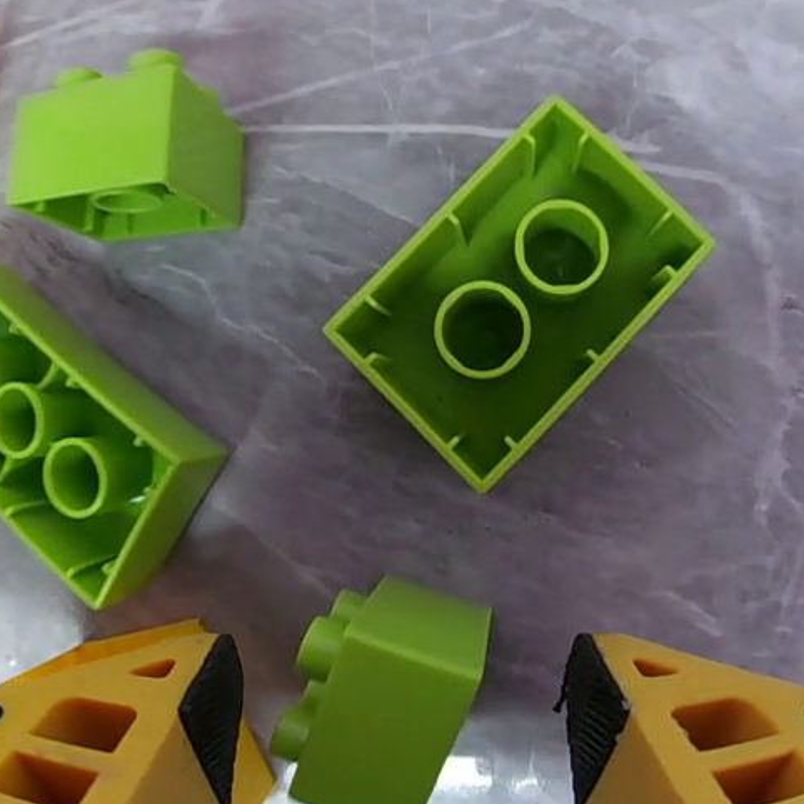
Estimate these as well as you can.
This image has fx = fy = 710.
Query: I need the width of the green two-by-two. Reply in plain English.
Result: Probably around 1.2 inches.
Query: Next: the small green brick at (387, 699) or the longer green brick at (54, 424), which is closer to the camera? Reply in plain English.
Result: The small green brick is in front.
Query: Actual length of the green two-by-two, please. Reply in plain English.
Result: It's 1.9 inches long.
